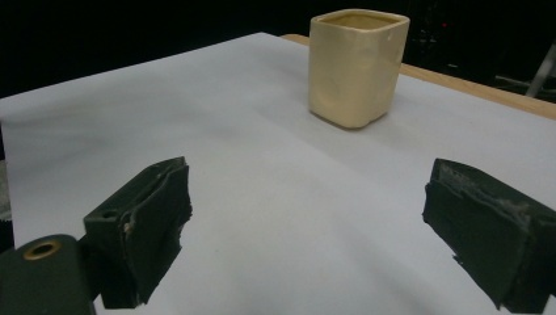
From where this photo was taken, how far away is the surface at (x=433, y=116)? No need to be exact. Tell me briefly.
Somewhere near 344 mm.
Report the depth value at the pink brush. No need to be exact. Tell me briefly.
I'd need a view that shows the pink brush, and this one doesn't.
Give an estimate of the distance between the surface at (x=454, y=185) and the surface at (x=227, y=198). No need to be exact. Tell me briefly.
I get 193 mm.
